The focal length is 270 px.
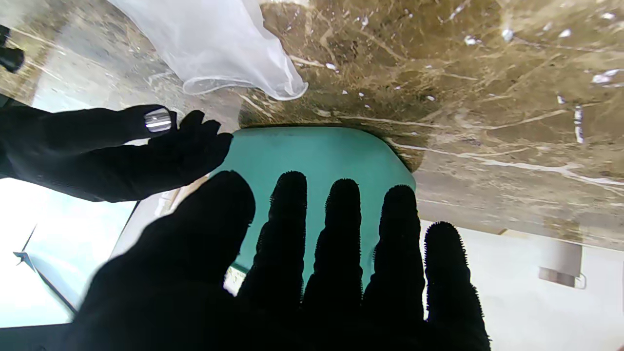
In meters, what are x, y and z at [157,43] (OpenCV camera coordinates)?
(-0.120, -0.104, 0.201)

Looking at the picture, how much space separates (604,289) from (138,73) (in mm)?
704

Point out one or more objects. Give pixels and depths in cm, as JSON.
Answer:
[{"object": "green tub", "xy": [316, 155], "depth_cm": 23.6}]

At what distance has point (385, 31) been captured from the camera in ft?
0.452

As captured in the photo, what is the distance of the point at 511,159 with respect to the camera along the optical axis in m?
0.221

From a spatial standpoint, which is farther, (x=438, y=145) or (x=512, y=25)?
(x=438, y=145)

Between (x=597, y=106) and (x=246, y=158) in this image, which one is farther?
(x=246, y=158)

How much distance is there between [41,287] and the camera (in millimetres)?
1744

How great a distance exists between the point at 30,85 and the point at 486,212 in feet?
2.497

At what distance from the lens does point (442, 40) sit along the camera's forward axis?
13.2 cm

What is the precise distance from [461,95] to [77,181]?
0.271 m

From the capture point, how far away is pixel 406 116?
0.206m

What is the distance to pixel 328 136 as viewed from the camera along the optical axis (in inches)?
9.46

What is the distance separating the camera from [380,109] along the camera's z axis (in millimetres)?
210

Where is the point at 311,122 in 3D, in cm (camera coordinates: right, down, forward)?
(-0.4, -5.7, 26.5)

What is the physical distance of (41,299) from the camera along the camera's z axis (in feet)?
5.664

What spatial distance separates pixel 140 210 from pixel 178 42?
3.456 ft

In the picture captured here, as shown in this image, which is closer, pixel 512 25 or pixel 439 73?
pixel 512 25
